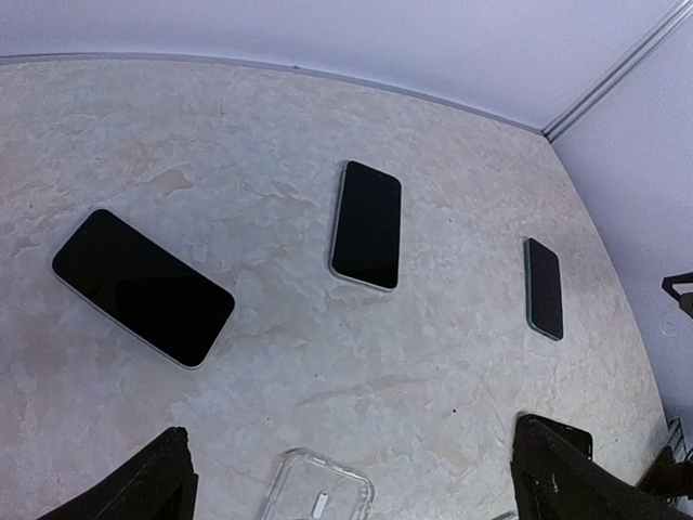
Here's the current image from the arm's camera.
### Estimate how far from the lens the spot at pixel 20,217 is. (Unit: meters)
roughly 0.241 m

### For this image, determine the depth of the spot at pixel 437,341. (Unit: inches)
roughly 14.6 in

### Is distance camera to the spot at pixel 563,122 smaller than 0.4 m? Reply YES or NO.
NO

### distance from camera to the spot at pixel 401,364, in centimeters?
roughly 34.1 cm

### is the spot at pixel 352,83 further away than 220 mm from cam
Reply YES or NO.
YES

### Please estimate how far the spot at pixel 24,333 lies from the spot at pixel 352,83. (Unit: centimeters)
roughly 50.1 cm

